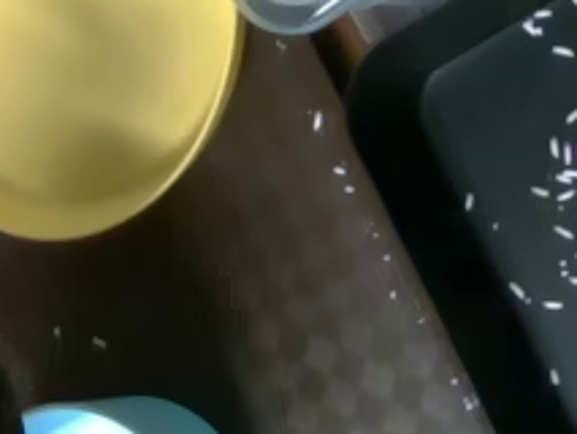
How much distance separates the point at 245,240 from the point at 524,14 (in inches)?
5.51

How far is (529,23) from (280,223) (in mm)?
123

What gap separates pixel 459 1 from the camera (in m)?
0.281

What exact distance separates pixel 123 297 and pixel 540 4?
211 millimetres

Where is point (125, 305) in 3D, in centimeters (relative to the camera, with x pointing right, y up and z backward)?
(-6.5, -3.5, -38.8)

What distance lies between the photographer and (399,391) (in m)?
0.328

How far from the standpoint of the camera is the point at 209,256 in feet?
1.193

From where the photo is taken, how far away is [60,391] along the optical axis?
0.412m

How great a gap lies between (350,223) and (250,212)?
0.142ft

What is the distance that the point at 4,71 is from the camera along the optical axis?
15.94 inches

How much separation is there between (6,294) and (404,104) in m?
0.212

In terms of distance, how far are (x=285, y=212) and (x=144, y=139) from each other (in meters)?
0.070

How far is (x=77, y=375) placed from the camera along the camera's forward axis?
0.406 metres

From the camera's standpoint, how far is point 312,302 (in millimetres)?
342

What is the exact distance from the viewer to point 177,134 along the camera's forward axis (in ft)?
1.189

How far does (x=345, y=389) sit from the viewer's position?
0.340m

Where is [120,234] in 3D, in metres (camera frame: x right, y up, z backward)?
(-0.067, -0.006, -0.386)

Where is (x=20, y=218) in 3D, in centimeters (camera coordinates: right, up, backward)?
(-11.0, 0.1, -39.6)
